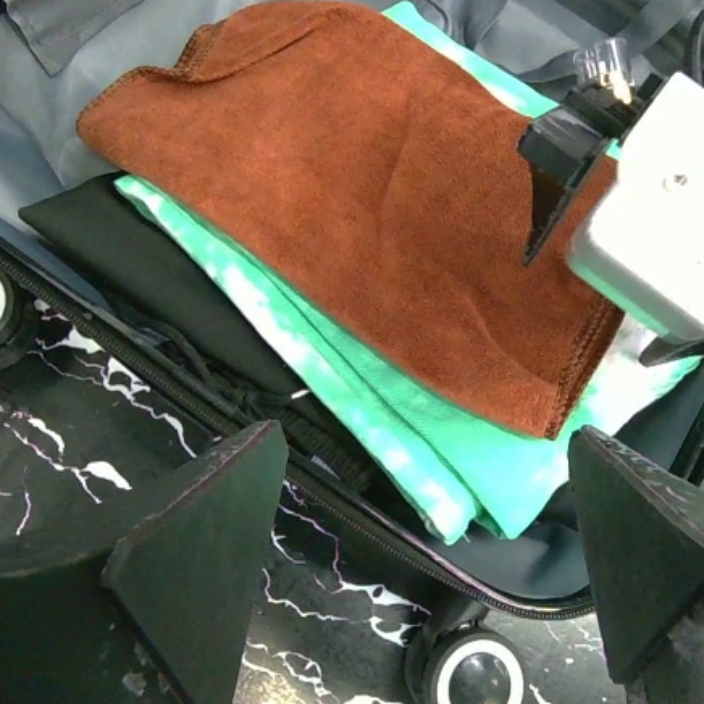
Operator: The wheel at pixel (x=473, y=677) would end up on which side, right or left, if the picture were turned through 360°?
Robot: Right
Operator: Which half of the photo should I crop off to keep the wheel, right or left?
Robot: Left
